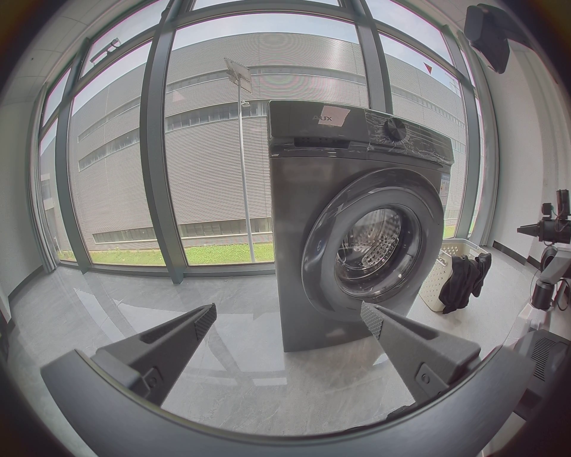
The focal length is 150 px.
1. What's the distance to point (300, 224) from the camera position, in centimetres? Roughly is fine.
34 cm
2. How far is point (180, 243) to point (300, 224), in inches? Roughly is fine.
42 in
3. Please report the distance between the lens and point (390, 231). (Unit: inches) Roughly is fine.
16 in
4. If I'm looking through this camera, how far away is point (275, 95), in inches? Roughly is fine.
30 in
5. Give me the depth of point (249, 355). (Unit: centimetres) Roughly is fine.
53 cm
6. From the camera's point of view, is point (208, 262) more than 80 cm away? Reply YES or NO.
YES
